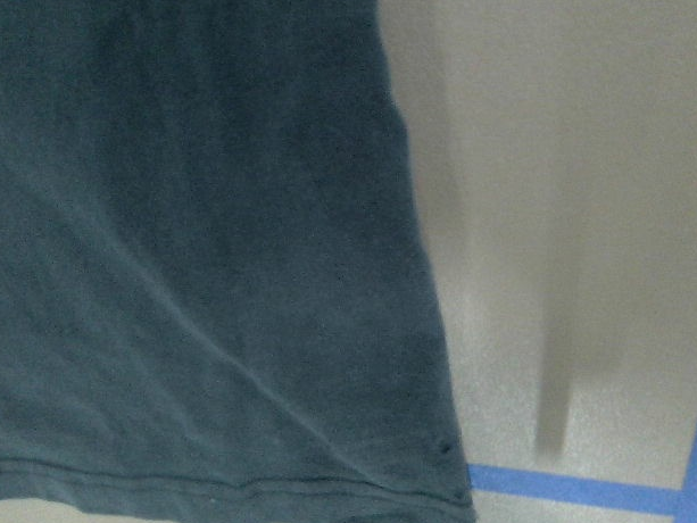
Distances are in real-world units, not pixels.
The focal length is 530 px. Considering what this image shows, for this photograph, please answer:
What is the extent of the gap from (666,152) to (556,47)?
0.037m

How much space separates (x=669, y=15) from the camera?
117 millimetres

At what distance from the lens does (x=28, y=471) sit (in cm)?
22.3

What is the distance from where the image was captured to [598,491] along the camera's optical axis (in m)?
0.161

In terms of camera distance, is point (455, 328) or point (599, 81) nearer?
point (599, 81)

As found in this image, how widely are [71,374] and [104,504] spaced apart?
0.205 ft

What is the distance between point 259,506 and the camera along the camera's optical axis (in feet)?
0.649

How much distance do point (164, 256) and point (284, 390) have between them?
0.190 ft

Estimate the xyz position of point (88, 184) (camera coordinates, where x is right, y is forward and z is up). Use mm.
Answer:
(-80, 163, 24)

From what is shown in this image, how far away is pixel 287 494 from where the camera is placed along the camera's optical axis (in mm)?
192

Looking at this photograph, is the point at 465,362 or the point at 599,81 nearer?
the point at 599,81

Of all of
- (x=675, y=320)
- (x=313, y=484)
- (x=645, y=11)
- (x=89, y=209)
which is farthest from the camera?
(x=313, y=484)

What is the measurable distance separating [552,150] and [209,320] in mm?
114

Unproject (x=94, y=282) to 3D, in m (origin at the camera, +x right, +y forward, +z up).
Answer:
(-0.086, 0.179, -0.007)

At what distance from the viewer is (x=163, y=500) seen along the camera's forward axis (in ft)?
0.691

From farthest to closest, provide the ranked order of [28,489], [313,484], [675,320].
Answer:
[28,489] → [313,484] → [675,320]

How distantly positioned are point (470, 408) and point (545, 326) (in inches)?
1.41

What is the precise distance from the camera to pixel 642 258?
0.135m

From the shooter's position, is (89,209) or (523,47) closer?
(523,47)

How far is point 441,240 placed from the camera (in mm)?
146

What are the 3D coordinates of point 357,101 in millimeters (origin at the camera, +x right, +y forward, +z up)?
(2, 137, 42)

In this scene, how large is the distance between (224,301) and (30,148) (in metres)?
0.077

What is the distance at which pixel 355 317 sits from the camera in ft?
0.522
